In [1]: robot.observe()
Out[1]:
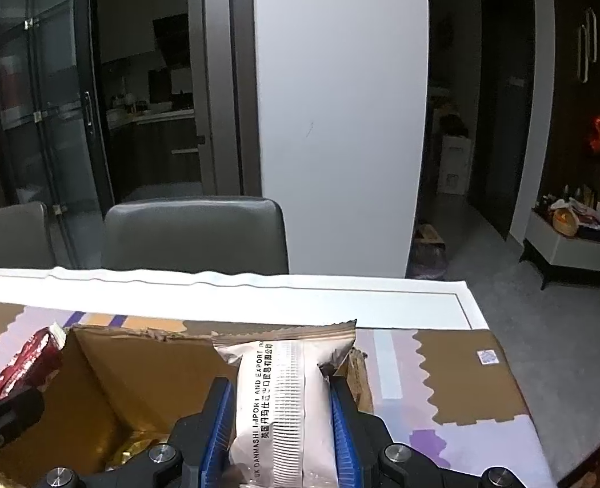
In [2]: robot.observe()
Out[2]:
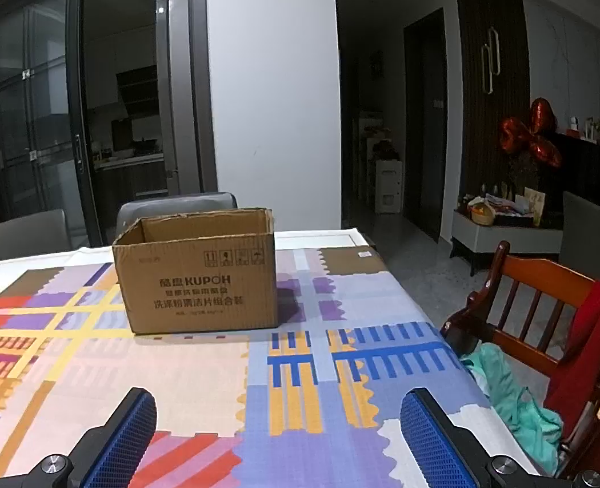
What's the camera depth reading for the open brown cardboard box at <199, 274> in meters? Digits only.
0.474

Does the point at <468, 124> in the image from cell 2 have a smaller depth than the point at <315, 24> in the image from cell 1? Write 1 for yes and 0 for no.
0

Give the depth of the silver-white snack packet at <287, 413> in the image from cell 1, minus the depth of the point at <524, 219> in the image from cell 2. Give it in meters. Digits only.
-2.152

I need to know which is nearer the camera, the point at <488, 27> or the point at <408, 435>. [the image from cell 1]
point at <408, 435>

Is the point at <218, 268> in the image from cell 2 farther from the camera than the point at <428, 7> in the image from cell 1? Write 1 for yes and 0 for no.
0

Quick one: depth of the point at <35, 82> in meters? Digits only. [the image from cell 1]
1.210

